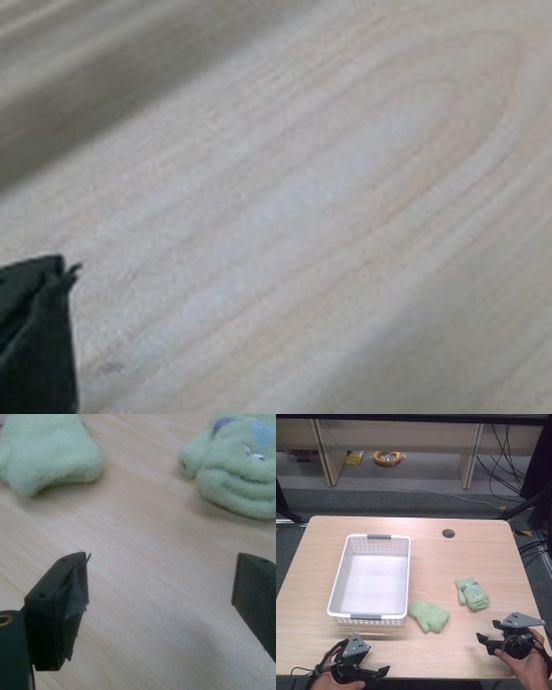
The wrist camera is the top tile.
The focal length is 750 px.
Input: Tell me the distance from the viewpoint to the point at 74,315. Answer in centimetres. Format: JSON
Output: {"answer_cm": 11.5}
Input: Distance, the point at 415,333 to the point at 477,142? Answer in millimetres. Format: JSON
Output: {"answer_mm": 43}
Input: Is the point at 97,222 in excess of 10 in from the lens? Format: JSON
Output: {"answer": false}
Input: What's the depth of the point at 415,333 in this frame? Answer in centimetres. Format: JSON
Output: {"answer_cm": 12.4}
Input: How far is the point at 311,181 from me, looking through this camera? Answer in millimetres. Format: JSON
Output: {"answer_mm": 135}
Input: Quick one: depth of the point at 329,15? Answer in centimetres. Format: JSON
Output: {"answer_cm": 15.5}
